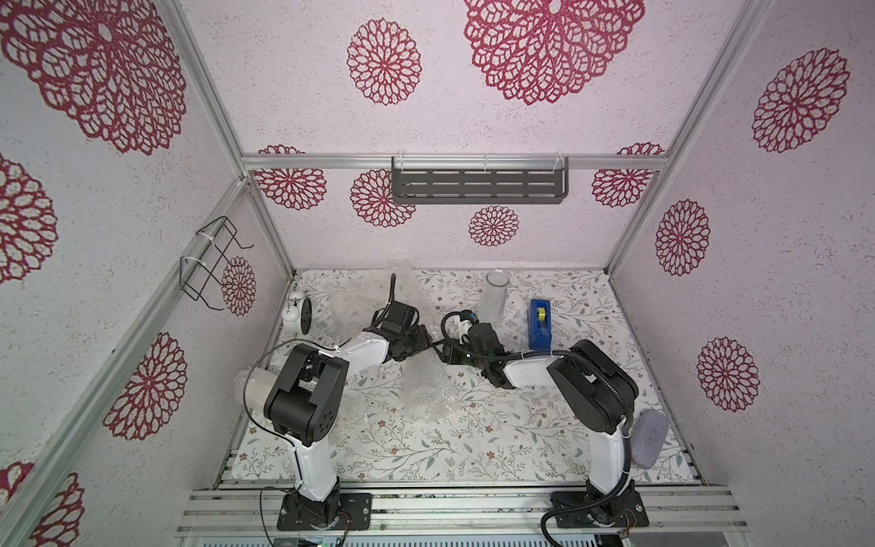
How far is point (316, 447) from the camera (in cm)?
55.4
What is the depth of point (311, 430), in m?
0.49
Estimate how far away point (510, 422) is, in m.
0.89
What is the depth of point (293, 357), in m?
0.53
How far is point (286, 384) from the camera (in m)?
0.52
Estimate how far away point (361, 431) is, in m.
0.87
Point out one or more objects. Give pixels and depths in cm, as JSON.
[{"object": "blue tape dispenser", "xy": [540, 329], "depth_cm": 101.1}]
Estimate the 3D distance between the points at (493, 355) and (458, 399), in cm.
21.2
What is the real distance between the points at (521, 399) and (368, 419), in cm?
41.7
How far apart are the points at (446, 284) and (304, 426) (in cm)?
78.9
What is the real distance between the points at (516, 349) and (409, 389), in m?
0.37
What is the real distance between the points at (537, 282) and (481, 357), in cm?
50.1
